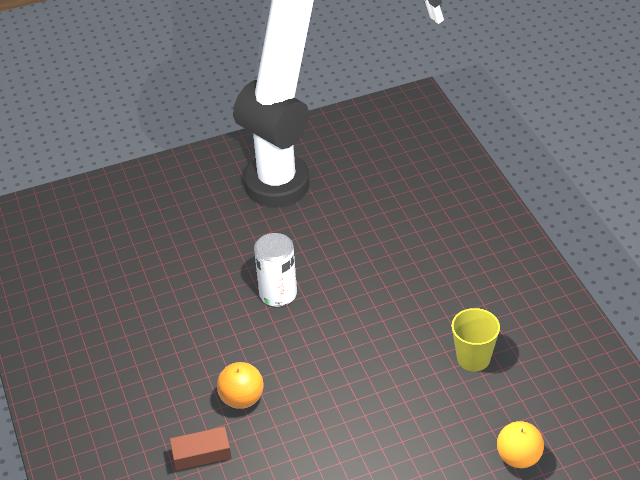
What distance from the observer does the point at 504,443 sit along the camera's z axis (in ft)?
6.39

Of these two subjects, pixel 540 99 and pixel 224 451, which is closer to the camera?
pixel 224 451

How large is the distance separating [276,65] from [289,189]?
258 mm

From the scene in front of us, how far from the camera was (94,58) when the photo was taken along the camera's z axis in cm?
395.7

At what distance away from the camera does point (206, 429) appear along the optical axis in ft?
6.74

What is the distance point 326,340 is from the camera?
2174mm

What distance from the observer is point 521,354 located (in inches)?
84.04

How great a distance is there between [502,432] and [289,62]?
2.422 feet

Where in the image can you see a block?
(200, 448)

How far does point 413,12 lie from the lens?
405.4 centimetres

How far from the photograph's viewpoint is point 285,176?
2389 millimetres

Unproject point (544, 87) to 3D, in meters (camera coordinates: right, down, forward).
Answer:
(0.655, -0.445, 3.765)

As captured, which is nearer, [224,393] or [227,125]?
[224,393]

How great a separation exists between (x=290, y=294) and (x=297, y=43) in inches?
17.03

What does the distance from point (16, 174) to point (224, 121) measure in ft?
1.99

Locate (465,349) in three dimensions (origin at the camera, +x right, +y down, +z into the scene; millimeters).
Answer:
(233, 175, 2068)

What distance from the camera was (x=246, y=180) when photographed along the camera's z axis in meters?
2.41

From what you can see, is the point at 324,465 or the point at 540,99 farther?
the point at 540,99
